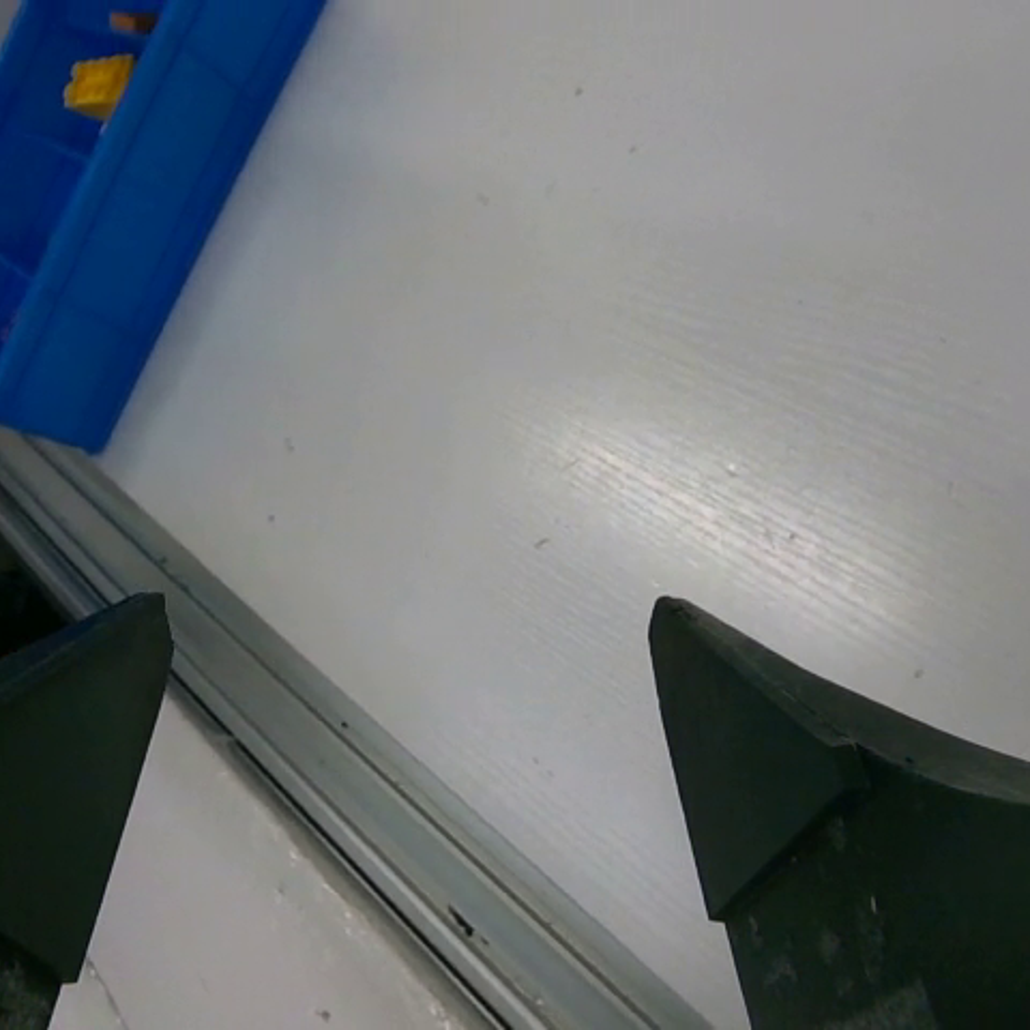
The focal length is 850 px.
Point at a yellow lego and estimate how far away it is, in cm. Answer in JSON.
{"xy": [99, 84], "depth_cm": 55.5}
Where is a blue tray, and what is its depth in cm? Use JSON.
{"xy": [61, 237], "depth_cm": 46.9}
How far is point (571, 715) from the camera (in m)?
0.329
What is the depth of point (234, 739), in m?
0.430
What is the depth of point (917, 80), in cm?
30.7
